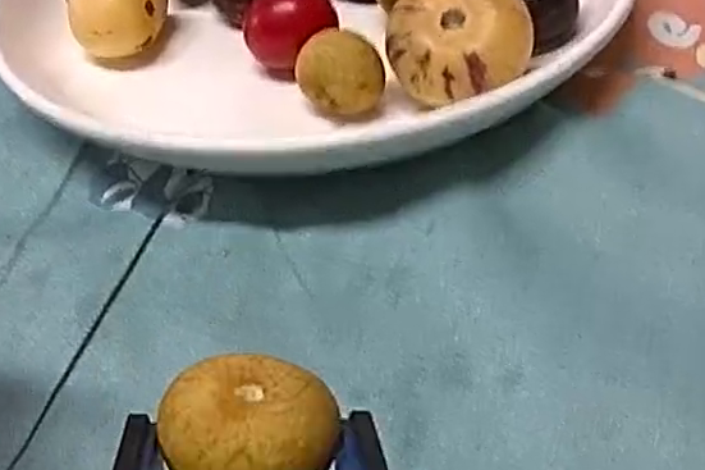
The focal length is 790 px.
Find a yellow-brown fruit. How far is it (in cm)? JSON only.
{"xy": [250, 447], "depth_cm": 10.6}
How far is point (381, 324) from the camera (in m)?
0.203
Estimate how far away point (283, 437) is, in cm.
10.7
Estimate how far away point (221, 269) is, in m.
0.226
